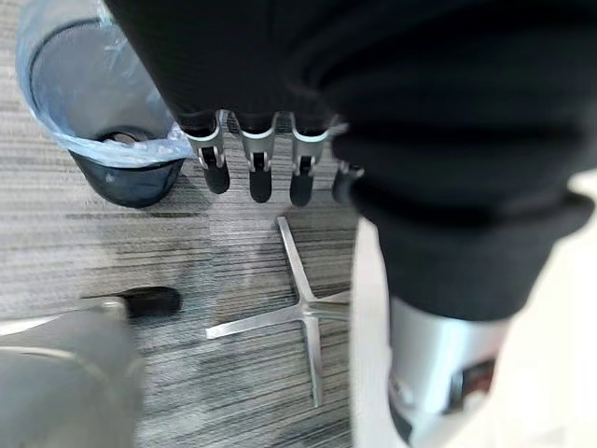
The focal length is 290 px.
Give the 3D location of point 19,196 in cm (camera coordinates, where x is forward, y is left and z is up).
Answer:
(50.7, 49.9, 7.8)

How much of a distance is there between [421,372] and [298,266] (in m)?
0.577

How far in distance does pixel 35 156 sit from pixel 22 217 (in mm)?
114

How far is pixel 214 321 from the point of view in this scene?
0.595m

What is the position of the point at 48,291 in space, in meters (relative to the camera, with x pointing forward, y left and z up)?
(0.506, 0.444, -0.088)

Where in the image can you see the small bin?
(92, 112)

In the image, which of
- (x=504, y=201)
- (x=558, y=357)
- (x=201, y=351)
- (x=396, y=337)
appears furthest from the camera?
(x=201, y=351)

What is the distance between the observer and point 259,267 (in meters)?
0.640

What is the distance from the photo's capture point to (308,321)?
2.152 ft

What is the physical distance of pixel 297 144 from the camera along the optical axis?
0.508ft

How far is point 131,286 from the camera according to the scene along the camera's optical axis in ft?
1.804

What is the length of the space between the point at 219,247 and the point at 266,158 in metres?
0.473

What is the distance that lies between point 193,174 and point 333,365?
0.529 meters

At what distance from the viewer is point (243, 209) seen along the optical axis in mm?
646

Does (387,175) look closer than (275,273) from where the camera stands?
Yes

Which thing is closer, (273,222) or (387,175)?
(387,175)

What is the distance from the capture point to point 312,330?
657 millimetres

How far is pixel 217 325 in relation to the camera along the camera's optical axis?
596 millimetres
